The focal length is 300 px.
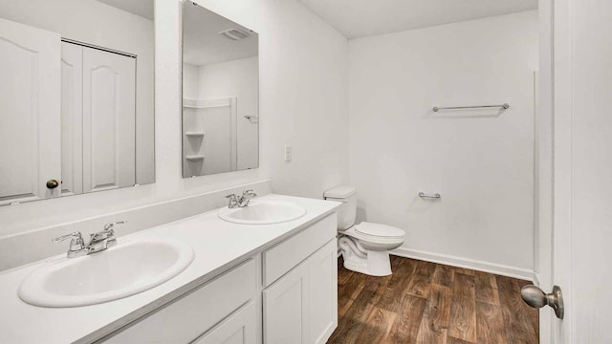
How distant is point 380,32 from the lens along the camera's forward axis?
3.07m

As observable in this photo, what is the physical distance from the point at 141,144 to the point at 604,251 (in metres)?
1.43

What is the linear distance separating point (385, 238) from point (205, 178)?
165cm

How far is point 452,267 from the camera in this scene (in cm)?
288

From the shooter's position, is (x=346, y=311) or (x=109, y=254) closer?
(x=109, y=254)

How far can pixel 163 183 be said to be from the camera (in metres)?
1.38

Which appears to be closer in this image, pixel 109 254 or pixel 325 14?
pixel 109 254

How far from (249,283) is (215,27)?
134 cm

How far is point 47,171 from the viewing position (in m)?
1.00

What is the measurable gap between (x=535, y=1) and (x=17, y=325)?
340cm

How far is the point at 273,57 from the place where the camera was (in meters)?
2.07

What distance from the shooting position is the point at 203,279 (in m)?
0.86

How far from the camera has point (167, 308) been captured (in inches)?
30.2

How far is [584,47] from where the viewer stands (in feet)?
1.47

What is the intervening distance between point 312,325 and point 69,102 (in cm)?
141

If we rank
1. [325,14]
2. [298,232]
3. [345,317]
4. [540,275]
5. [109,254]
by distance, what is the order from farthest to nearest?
[325,14] → [345,317] → [298,232] → [109,254] → [540,275]

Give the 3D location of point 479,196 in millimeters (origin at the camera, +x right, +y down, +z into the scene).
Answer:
(1629, 229, 2783)

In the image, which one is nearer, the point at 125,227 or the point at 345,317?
the point at 125,227

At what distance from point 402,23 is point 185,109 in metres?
2.32

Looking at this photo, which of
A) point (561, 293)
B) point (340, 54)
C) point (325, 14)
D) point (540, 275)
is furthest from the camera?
point (340, 54)

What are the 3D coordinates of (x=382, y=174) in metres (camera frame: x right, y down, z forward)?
(0.82, 0.03, 3.22)

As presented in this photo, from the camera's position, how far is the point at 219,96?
5.47 ft

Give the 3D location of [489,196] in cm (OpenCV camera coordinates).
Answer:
(170, 23, 275)
